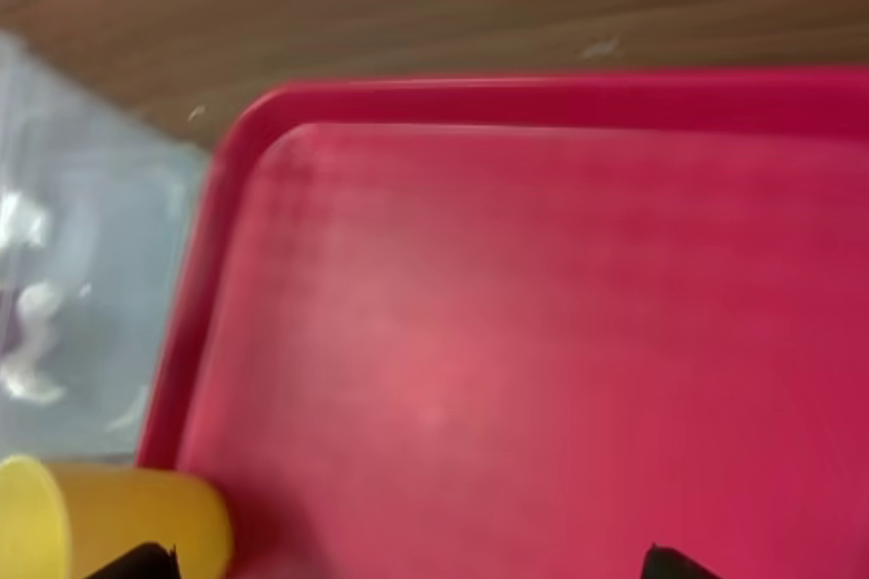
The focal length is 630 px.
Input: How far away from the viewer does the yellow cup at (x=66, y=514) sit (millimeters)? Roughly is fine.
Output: About 213 millimeters.
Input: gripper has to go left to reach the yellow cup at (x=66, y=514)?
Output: yep
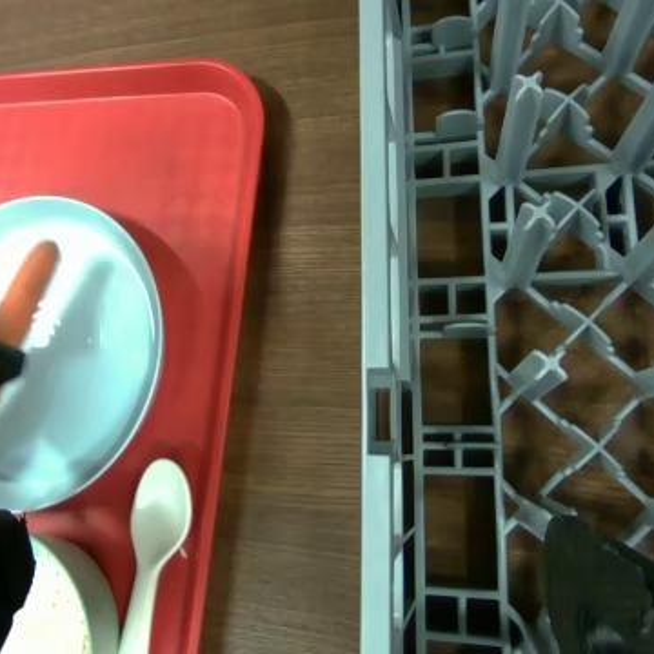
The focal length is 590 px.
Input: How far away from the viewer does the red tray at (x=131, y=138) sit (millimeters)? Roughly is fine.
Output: About 370 millimeters.
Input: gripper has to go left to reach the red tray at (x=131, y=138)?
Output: yep
